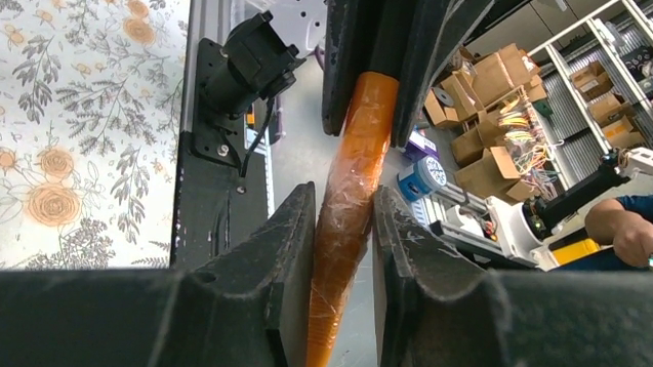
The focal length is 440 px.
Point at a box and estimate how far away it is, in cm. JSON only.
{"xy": [593, 81], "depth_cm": 380.0}
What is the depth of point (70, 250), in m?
0.37
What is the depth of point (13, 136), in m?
0.39
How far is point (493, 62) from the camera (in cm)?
385.2
